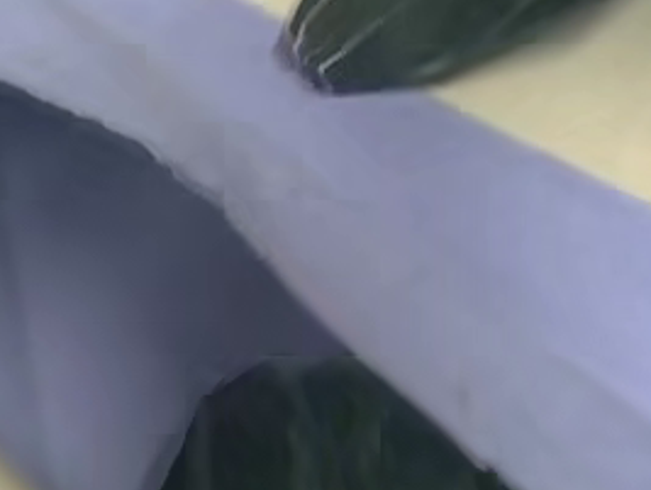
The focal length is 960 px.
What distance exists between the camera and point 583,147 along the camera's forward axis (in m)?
0.126

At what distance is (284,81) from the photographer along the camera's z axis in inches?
4.68

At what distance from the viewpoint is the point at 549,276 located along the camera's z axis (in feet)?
0.352

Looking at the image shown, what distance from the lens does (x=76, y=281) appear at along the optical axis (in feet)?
0.304

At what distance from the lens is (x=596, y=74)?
0.132 meters

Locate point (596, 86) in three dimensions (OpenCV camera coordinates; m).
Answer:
(0.035, -0.020, 0.131)

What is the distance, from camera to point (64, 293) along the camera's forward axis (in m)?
0.092

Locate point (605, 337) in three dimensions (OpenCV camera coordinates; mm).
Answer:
(29, 10, 103)

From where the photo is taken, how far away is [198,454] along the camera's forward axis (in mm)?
70

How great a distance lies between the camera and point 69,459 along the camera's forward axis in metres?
0.084

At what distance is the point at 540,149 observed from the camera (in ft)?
0.400

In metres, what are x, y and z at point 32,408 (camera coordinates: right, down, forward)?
(-0.027, 0.015, 0.086)

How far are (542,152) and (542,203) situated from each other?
10mm

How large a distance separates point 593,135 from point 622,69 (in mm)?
13
